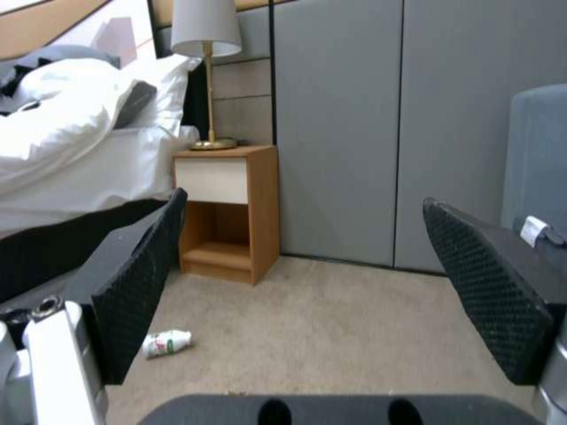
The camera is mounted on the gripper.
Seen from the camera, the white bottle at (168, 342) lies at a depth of 84cm.
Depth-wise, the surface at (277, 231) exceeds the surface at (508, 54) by 38cm.
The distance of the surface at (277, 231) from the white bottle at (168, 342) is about 67cm.
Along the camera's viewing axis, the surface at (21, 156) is 72cm out.
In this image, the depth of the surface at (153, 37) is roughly 139cm.
